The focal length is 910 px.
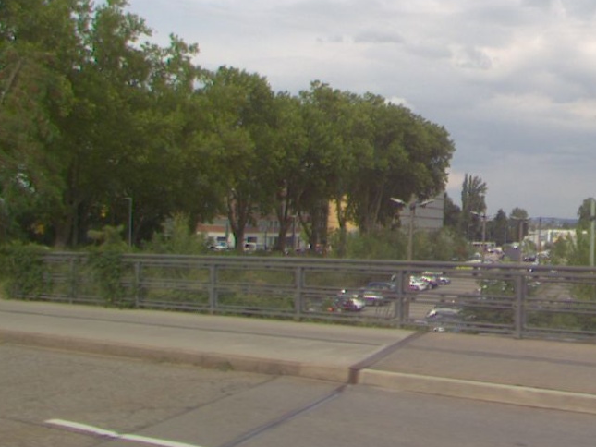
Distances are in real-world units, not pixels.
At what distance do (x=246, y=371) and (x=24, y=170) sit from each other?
16.1m

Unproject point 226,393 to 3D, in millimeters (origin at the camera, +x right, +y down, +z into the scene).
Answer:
(-684, 1695, 9798)

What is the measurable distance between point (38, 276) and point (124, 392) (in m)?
12.2

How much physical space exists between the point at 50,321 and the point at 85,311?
1885 millimetres

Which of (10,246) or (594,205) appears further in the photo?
(594,205)

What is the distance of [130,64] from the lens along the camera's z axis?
72981 millimetres

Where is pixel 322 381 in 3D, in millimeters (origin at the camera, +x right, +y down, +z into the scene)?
(312, 1730, 10475)

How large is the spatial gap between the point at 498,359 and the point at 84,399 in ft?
15.1

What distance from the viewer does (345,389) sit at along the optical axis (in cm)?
993

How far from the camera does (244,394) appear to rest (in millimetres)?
9591

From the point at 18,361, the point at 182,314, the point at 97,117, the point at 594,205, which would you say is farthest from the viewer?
the point at 97,117

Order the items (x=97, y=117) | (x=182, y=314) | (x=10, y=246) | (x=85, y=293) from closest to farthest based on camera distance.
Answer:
(x=182, y=314), (x=85, y=293), (x=10, y=246), (x=97, y=117)

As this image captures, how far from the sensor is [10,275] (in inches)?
975

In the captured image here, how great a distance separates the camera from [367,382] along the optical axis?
10135 mm

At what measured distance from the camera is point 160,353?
12.7 meters

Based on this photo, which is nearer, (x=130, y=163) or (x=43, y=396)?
(x=43, y=396)

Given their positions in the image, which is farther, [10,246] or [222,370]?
[10,246]

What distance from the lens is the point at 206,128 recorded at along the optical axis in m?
80.6

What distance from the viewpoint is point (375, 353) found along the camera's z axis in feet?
38.3

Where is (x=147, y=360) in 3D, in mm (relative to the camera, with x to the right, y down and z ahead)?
(-1893, 1743, 12770)

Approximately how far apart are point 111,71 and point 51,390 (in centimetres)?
6448

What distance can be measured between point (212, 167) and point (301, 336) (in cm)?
6247

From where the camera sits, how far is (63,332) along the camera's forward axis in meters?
14.7
